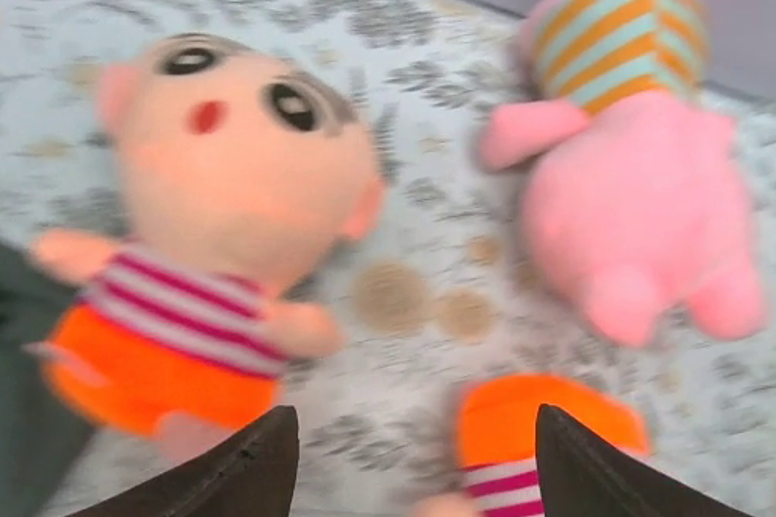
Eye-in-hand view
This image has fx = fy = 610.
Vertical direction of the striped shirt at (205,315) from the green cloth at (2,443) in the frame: up
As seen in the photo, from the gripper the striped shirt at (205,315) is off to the left.
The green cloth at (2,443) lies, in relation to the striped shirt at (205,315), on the left side of it in the image.
